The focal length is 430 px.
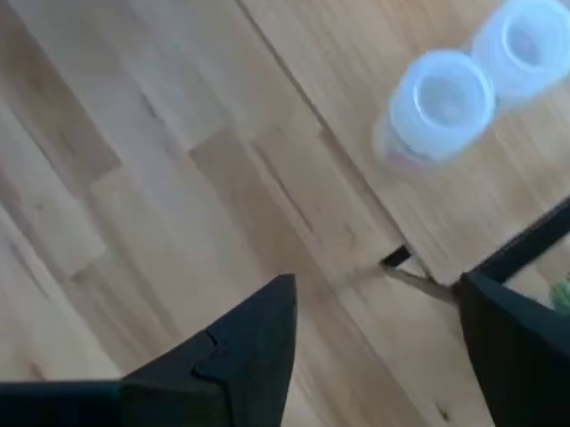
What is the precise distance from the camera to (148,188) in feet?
1.124

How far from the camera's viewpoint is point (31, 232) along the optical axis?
343 mm

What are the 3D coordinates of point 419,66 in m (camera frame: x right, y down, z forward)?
(0.044, -0.048, 0.138)

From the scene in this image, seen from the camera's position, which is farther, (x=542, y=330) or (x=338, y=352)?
(x=338, y=352)

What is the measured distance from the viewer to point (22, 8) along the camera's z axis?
13.82 inches

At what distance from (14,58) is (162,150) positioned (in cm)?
12.7

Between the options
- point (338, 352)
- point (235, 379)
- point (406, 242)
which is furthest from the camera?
point (338, 352)

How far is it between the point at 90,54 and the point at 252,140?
138 mm

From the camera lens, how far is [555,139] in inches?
7.48

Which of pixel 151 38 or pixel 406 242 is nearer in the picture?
pixel 406 242

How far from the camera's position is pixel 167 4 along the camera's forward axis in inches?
13.71

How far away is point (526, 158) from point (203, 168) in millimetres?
231

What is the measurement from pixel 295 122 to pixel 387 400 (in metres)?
0.231

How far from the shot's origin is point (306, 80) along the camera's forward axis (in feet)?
0.643

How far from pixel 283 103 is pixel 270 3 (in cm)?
14.5

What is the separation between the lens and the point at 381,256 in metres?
0.336

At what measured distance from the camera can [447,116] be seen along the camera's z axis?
0.143 metres

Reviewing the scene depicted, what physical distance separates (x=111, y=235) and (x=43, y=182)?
0.063 m

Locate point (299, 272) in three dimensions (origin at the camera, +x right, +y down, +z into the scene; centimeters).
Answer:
(1.2, 4.6, 33.7)

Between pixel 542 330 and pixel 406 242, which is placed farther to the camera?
pixel 406 242

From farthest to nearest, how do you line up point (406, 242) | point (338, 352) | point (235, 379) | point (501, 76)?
point (338, 352), point (406, 242), point (501, 76), point (235, 379)

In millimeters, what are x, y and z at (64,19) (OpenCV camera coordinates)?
(-164, -146, 350)

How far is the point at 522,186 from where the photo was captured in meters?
0.189
